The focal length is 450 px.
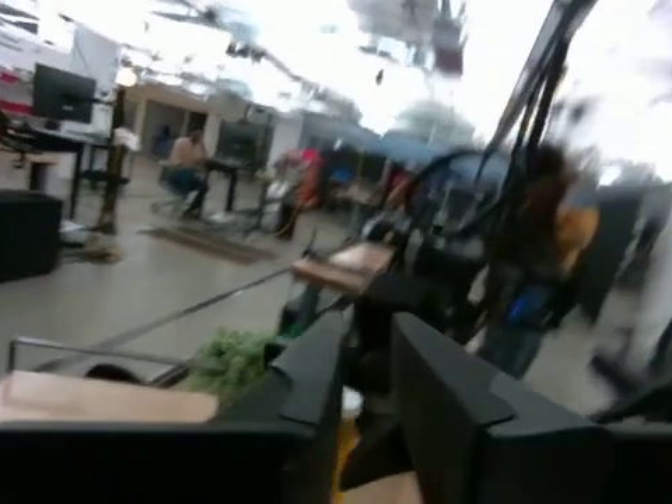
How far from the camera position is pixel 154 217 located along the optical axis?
541.2 centimetres

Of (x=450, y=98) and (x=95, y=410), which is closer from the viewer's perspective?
(x=95, y=410)

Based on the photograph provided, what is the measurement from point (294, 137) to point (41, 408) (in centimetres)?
507.8

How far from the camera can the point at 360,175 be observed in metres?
5.188

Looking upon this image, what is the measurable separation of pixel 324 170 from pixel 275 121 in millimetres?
796

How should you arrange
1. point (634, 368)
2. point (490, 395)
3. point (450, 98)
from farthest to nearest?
point (450, 98) > point (634, 368) > point (490, 395)

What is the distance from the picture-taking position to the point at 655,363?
251.1cm

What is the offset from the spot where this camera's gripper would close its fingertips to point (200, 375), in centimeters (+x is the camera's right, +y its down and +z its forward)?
(-20.0, 15.4, 52.6)

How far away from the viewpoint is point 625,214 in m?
3.758

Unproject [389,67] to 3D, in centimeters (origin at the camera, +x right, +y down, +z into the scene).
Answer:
(57.9, -198.4, 488.8)

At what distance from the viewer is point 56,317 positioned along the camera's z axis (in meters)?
2.645

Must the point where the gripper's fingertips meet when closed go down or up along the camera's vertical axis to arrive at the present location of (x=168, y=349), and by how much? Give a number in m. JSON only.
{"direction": "down", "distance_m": 0.539}

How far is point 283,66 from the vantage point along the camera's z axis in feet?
16.757

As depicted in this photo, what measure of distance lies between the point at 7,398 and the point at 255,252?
4.694 metres

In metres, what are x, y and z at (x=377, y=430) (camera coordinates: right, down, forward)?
(0.030, 0.130, 0.330)

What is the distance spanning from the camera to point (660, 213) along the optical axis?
3.770 m

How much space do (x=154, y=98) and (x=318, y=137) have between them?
6.358ft

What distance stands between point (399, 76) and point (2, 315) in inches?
163.24

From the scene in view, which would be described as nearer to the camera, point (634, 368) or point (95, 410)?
point (95, 410)

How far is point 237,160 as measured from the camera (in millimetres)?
5375

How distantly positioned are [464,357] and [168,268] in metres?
4.159

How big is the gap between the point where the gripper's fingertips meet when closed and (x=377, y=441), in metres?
0.241

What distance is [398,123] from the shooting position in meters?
4.965

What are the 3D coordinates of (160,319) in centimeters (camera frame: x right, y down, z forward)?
(-114.3, 44.1, 293.5)

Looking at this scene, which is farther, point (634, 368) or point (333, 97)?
point (333, 97)

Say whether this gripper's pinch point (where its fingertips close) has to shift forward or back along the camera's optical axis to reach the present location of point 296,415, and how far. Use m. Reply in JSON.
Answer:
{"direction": "back", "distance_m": 0.051}

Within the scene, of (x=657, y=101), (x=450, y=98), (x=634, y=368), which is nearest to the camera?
(x=634, y=368)
